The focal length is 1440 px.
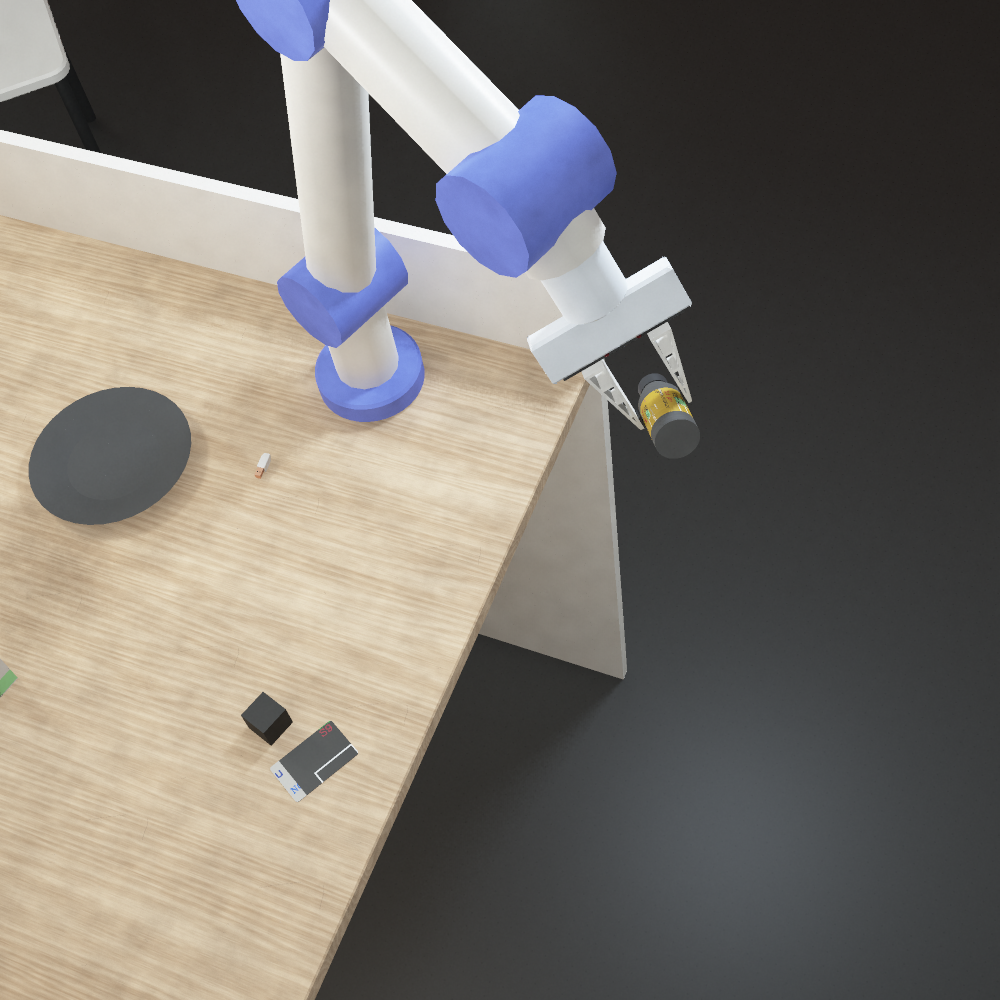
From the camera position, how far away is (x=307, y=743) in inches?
63.10

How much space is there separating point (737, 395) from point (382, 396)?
1.302 meters

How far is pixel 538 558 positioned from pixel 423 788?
1.661 ft

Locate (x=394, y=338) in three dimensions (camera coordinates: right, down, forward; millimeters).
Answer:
(-136, -208, 1855)

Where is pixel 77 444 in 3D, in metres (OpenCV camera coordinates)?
(-0.546, -0.072, 1.857)

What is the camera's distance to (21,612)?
5.691ft

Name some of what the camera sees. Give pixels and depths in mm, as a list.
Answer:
- plate [109, 455]: 1842 mm
- cube [267, 718]: 1585 mm

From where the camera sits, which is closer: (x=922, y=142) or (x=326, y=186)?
(x=326, y=186)

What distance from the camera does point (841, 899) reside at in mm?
2379

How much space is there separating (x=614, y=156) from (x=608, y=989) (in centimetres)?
188.1

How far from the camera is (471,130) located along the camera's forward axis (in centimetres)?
119.2

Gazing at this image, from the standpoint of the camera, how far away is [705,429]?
2905mm

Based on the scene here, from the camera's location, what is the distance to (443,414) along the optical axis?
5.988 ft

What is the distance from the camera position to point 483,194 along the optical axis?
45.84 inches

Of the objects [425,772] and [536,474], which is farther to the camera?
[425,772]

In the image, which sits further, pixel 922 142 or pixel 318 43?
pixel 922 142

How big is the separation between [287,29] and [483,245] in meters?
0.254

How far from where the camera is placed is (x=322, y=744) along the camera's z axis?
160.0 cm
